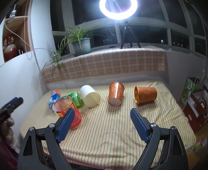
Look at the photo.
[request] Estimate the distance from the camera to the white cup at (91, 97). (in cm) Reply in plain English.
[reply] It's 32.3 cm away.
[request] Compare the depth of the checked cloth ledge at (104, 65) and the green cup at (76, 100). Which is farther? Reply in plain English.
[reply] The checked cloth ledge, I'd say.
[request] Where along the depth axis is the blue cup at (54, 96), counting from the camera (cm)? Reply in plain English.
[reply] I'd estimate 36.3 cm.
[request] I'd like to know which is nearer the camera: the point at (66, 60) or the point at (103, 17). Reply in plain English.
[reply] Should be the point at (66, 60).
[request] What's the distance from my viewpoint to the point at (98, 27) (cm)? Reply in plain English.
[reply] Close to 93.0 cm.
